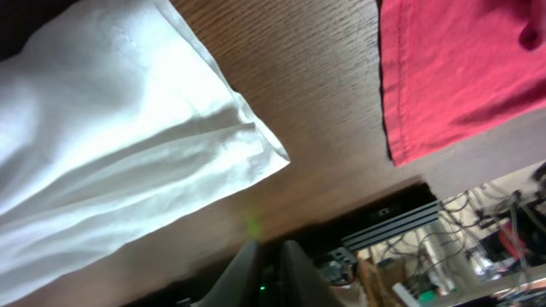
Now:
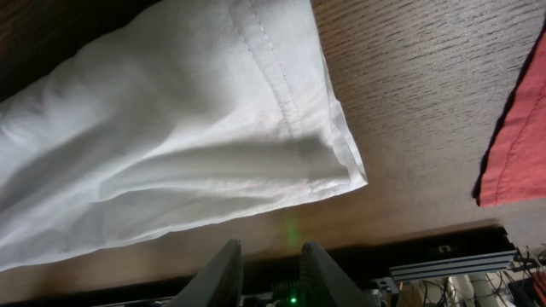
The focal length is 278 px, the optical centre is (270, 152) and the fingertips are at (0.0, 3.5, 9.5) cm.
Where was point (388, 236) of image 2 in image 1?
[333, 210]
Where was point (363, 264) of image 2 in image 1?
[317, 240]
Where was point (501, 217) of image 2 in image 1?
[422, 173]
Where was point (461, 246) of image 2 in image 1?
[396, 206]
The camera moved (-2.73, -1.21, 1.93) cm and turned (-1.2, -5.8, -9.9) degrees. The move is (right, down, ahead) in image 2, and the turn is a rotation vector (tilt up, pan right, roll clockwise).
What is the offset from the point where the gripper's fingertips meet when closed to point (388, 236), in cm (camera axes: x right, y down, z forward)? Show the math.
Match in image 1: (333, 210)
Lens distortion: small
Corrected for the turn = (333, 210) rotated by (1.2, 5.8, 9.9) degrees = (352, 218)
Shift in x = 352 − 388 = -36 px
Pixels from centre = 352 − 270 = 82 px
Depth = (focal length × move right − pixels from centre × move ahead) / shift = (278 × (-2.73) − 82 × 1.93) / (-36) = (-758.94 − 158.26) / (-36) = -917.2 / (-36) = 25.5 cm
Right of the camera = (x − centre x) × depth / focal length = (388 − 270) × 25.5 / 278 = 10.8 cm
Down from the camera = (y − centre y) × depth / focal length = (236 − 152) × 25.5 / 278 = 7.7 cm
From the fingertips = (right, down, depth) − fingertips = (10.8, 7.7, 25.5) − (0.0, 3.5, 9.5) = (10.8, 4.2, 16.0) cm
Between the fingers? no
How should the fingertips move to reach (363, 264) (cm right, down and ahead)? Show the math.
Match in image 1: (317, 240)
Lens distortion: small
Corrected for the turn = (317, 240) rotated by (1.2, 5.8, 9.9) degrees = (330, 245)
Shift in x = 330 − 363 = -33 px
Pixels from centre = 330 − 270 = 60 px
Depth = (focal length × move right − pixels from centre × move ahead) / shift = (278 × (-2.73) − 60 × 1.93) / (-33) = (-758.94 − 115.8) / (-33) = -874.74 / (-33) = 26.5 cm
Right of the camera ≈ 9.0 cm
Down from the camera ≈ 10.8 cm
From the fingertips = (right, down, depth) − fingertips = (9.0, 10.8, 26.5) − (0.0, 3.5, 9.5) = (9.0, 7.3, 17.0) cm
Between the fingers? no
